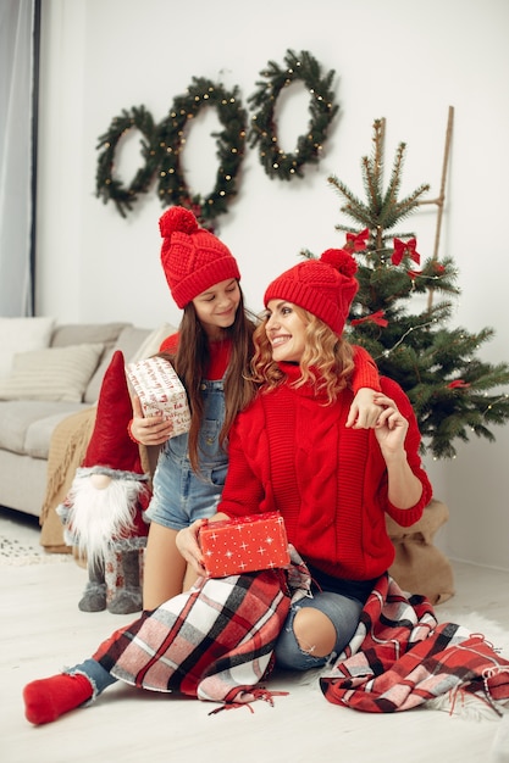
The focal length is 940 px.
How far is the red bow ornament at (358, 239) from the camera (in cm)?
260.0
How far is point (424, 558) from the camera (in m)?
2.678
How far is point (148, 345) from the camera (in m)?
3.891
